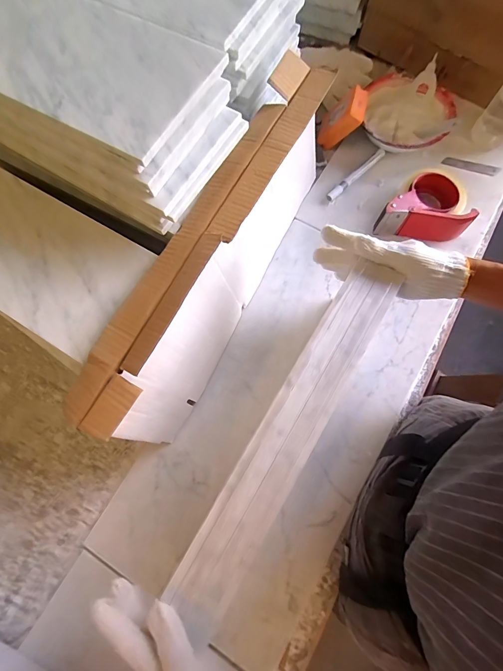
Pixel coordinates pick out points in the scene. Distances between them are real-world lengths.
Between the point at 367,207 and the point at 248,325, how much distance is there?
32.4cm

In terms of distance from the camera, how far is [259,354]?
0.547 meters

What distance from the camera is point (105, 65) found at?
362 millimetres

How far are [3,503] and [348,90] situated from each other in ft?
3.249

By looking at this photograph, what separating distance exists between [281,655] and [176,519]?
21.5 centimetres

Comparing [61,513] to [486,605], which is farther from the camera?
[61,513]

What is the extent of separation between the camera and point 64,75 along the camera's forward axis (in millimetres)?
357

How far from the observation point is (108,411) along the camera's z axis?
32.7 cm

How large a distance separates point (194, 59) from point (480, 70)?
606 millimetres

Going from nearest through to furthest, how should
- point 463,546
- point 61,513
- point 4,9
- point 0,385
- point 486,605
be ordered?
point 486,605, point 463,546, point 4,9, point 61,513, point 0,385

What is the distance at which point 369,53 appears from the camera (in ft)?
2.566

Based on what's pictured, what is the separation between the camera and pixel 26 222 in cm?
42.7

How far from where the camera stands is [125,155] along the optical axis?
0.330 meters

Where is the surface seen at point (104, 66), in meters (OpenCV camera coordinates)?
(-0.160, -0.293, 0.362)

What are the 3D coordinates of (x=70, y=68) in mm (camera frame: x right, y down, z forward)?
(-197, -290, 361)

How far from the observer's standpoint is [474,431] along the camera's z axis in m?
0.266

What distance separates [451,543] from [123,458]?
0.444 metres

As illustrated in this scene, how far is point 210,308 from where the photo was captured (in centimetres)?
46.2

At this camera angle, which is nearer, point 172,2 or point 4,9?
point 4,9

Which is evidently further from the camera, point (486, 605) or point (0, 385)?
point (0, 385)

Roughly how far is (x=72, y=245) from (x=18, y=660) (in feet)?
1.730

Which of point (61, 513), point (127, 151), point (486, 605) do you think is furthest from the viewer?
point (61, 513)

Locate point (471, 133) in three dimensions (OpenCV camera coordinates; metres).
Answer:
(0.422, -0.387, 0.637)
